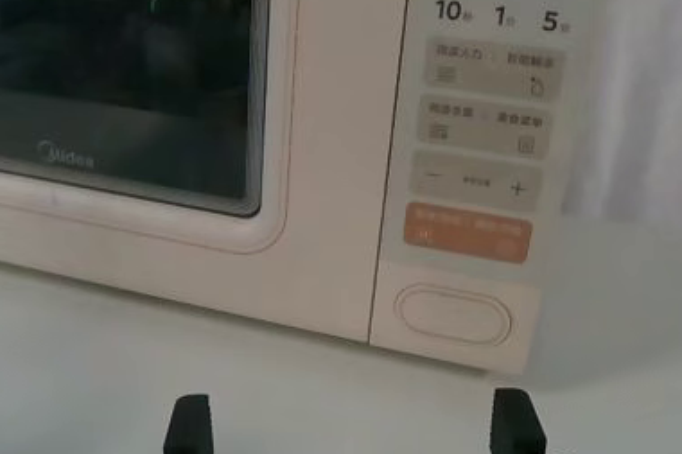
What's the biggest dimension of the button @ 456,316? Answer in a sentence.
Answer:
I make the button @ 456,316 about 5.5 cm.
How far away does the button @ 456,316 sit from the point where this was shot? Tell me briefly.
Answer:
Maybe 35.2 cm.
